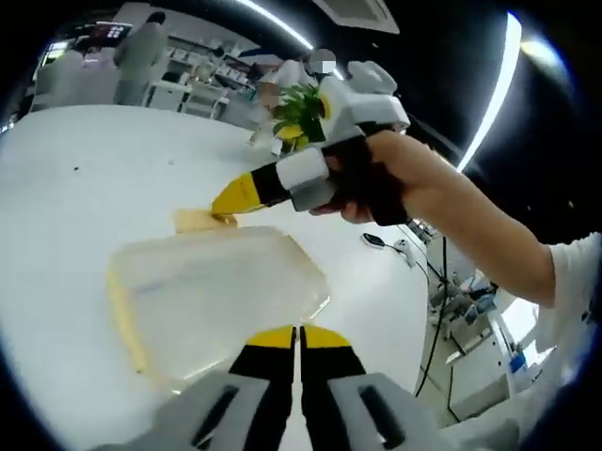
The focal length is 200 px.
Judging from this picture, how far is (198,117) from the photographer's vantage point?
0.74 metres

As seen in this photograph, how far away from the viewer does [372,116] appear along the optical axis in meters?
0.13

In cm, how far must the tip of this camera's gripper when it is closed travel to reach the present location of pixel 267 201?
7.6

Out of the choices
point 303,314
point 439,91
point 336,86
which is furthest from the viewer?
point 439,91

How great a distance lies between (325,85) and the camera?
14.3 cm

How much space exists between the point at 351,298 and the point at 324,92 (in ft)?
1.00

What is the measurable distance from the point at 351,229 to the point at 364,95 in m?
0.48

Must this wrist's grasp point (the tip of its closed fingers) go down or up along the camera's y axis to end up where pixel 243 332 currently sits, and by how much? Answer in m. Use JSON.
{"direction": "down", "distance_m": 0.050}

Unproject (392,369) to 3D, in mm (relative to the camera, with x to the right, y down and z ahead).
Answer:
(147, 211, 228)

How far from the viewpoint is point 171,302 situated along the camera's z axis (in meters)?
0.16

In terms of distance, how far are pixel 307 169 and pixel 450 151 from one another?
510.1 centimetres

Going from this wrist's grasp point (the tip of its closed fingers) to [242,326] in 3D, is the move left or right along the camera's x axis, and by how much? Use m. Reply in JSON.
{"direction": "left", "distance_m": 0.055}

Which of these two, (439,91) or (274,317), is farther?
(439,91)

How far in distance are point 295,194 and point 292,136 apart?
1.203 feet

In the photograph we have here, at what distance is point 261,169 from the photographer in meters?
0.13

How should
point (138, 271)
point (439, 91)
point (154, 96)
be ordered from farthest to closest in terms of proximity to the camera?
1. point (439, 91)
2. point (154, 96)
3. point (138, 271)

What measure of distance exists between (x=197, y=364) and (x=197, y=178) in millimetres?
333

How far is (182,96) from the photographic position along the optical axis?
182.5cm

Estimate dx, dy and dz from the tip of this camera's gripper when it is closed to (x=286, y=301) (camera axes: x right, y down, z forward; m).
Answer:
(-0.012, 0.036, 0.120)

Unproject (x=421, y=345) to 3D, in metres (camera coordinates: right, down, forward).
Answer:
(0.264, 0.238, 0.311)

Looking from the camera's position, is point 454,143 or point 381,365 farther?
point 454,143

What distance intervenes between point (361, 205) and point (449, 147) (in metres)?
5.05

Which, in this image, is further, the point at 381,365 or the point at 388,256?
the point at 388,256

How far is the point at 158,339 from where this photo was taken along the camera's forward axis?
12.2 centimetres

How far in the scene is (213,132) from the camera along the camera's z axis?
639 millimetres

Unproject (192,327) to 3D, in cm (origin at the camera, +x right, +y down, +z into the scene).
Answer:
(-9.9, 8.8, 15.2)

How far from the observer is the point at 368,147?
129 mm
